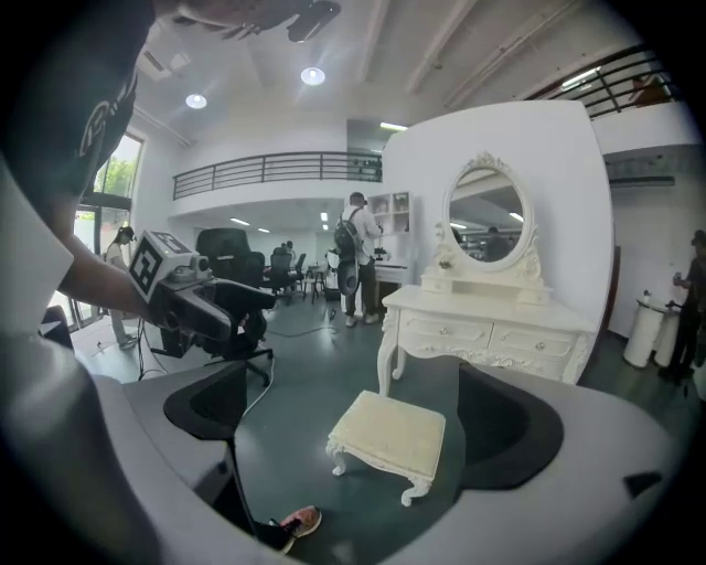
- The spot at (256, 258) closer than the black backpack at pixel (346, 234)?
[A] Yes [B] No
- [A] Yes
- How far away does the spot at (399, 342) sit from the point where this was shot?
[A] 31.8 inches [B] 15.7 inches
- [A] 31.8 inches
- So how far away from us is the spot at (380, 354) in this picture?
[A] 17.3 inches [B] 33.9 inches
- [B] 33.9 inches
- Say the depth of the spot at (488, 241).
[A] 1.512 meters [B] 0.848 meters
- [B] 0.848 meters
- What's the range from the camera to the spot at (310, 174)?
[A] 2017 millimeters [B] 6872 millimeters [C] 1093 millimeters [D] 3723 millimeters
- [D] 3723 millimeters
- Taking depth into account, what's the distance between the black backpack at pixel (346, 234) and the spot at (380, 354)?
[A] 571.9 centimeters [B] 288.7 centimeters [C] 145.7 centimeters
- [C] 145.7 centimeters
